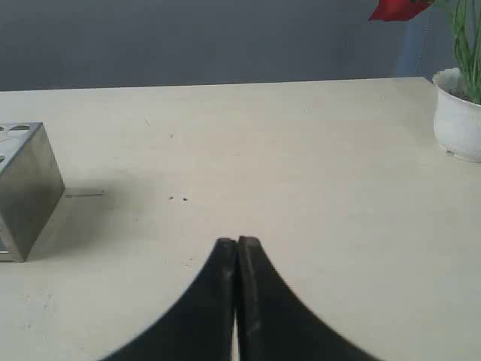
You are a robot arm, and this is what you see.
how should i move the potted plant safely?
grip the pot, keep it level

How far must the end effector move forward until its tips are level with the white pot near [458, 113]? (Unit: centimeters)
Around 33.1 cm.

Which side of the fingers is the white pot near [458, 113] on, and how far over? (Unit: centimeters)
26.4 cm right.

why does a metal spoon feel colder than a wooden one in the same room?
metal draws heat from your hand faster

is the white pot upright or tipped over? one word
upright

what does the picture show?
a pale, mostly bare tabletop with a metal box on the left, a white pot with green stems on the right, and a dark gripper at the bottom.

